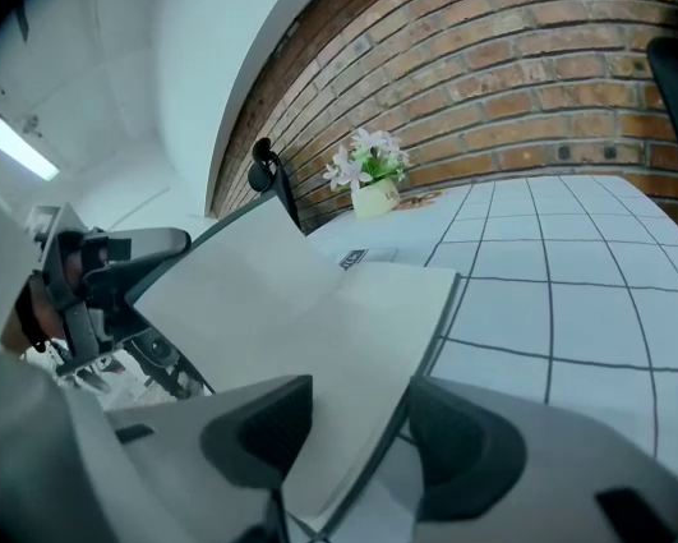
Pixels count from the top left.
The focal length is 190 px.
depth to point (319, 389) (centimeters)	12
farther-by point (470, 233) vs point (450, 442) (centimeters)	15
point (437, 286) depth (from camera) (centimeters)	16
